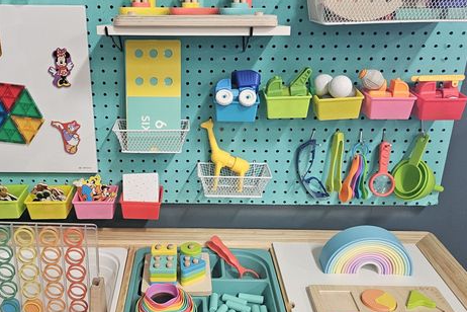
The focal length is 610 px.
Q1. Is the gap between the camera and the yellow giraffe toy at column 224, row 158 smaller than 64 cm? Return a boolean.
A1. False

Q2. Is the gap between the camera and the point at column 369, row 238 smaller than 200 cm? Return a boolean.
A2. True

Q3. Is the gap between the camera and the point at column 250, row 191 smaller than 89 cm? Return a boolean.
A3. False

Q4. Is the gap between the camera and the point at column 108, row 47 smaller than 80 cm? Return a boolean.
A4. False

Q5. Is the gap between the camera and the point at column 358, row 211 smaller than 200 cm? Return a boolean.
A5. True

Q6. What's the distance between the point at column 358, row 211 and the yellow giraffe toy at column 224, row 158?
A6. Close to 338 mm.

